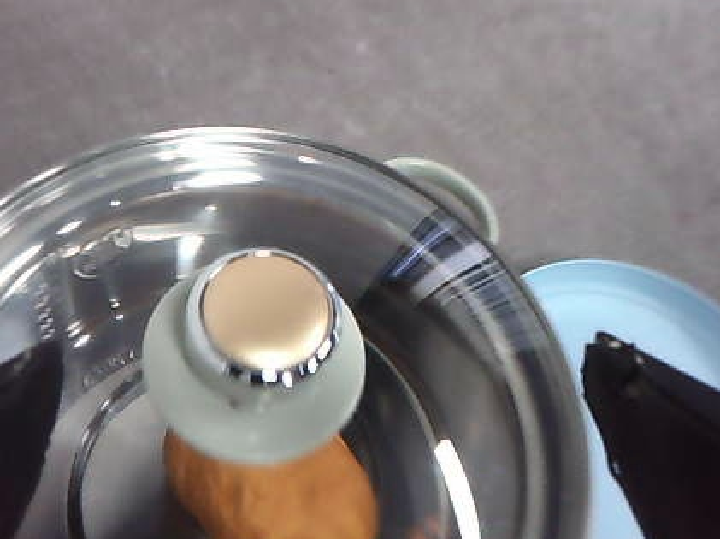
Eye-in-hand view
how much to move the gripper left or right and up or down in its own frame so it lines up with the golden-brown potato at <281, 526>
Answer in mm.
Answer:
17 to the left; 136 down
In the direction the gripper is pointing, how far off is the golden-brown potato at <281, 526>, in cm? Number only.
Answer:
10.8
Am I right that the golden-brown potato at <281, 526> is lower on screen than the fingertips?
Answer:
yes
